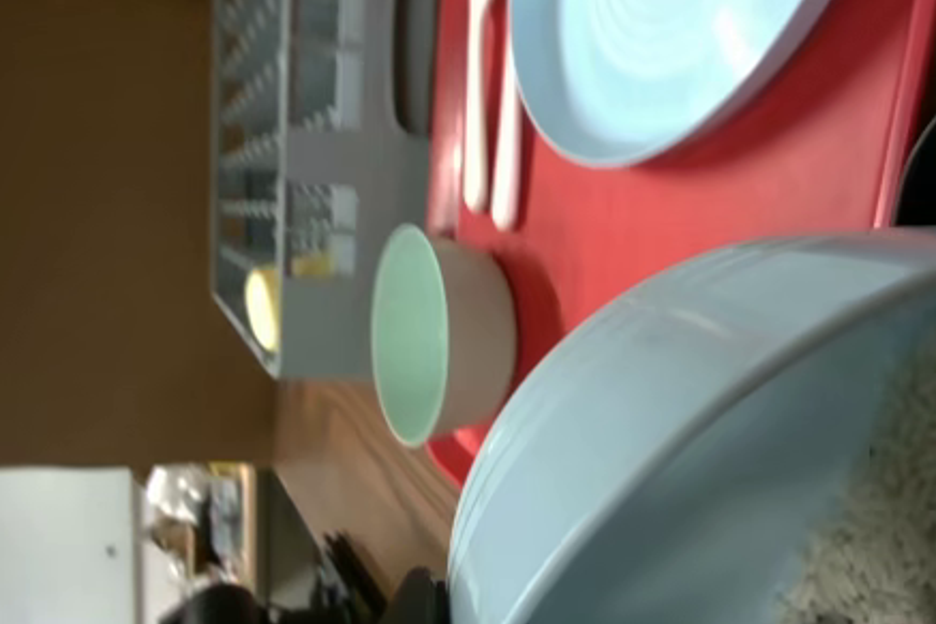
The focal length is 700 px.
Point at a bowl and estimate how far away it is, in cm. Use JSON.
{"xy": [455, 365], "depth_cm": 33.2}
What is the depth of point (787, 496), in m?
0.128
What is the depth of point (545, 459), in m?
0.074
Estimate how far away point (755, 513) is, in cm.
12.8
